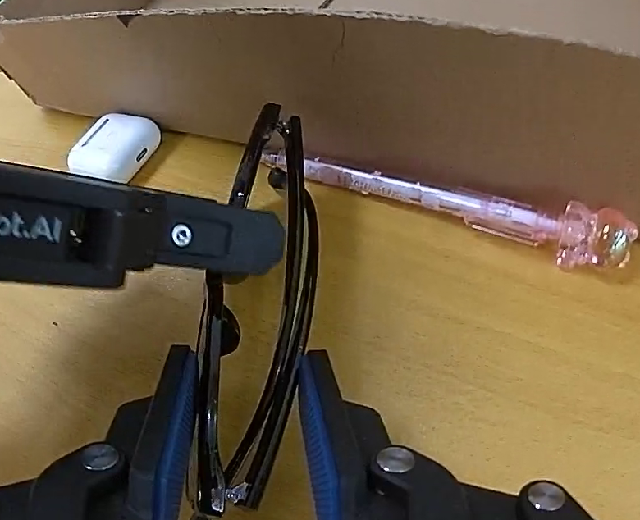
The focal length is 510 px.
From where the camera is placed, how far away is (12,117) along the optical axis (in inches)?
12.63

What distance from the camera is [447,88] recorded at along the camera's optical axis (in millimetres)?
146

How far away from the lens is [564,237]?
159 mm

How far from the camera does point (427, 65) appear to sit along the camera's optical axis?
141 mm

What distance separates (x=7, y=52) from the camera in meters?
0.245

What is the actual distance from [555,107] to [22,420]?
0.219 meters

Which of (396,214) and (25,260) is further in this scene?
(396,214)

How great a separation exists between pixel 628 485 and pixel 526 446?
0.120 ft

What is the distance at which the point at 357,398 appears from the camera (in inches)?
6.14

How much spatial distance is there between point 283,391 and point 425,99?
9.9 cm

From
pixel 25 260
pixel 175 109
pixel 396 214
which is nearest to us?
pixel 25 260

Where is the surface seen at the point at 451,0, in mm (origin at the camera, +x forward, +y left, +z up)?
(271, -84, 154)

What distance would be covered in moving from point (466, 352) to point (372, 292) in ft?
0.130

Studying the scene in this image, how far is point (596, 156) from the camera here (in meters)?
0.140

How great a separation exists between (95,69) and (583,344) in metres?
0.243

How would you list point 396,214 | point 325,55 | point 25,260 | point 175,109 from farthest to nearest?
1. point 175,109
2. point 396,214
3. point 325,55
4. point 25,260

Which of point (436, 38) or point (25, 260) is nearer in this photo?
point (25, 260)

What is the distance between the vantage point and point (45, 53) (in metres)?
0.226

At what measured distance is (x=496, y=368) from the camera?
5.98 inches

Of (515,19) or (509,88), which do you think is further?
(515,19)

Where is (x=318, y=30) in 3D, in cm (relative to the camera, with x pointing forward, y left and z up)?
(14.6, -0.1, 7.1)

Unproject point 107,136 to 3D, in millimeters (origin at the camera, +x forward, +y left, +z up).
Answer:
(235, 107, 62)

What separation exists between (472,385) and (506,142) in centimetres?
7.8
